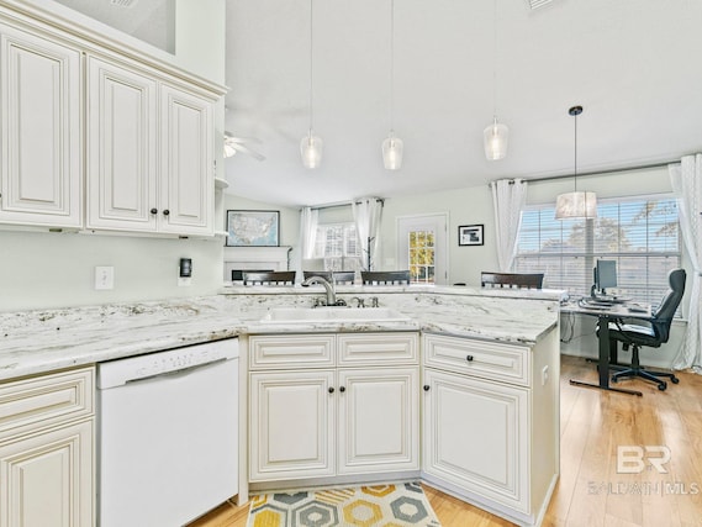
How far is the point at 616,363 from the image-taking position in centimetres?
387

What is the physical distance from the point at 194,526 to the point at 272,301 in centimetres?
114

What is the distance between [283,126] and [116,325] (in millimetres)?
3002

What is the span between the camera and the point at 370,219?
605 cm

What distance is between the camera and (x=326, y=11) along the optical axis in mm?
2404

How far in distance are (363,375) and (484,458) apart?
25.5 inches

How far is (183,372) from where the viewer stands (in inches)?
54.9

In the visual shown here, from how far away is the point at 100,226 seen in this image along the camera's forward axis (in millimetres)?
1469

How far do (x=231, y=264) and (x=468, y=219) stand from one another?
4340 millimetres

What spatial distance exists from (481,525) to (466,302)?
3.67 feet

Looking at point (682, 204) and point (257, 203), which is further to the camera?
point (257, 203)

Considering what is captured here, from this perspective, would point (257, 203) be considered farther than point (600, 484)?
Yes

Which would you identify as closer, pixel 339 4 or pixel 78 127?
pixel 78 127

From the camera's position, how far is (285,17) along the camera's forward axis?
2492 millimetres

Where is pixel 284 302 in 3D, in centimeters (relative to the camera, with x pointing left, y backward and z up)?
(43, -220, -25)

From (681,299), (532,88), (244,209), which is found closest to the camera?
(532,88)

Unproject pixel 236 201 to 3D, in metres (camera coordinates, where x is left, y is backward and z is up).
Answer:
(2.25, -6.76, 1.21)

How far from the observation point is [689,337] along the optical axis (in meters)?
3.77

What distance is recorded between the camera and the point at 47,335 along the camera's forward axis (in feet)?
4.58

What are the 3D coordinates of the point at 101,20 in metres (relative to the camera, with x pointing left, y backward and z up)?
(1.35, -1.85, 1.31)

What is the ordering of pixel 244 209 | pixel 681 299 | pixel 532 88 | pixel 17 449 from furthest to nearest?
pixel 244 209
pixel 681 299
pixel 532 88
pixel 17 449

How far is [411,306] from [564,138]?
2.73 m

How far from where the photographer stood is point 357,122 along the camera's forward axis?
3.76m
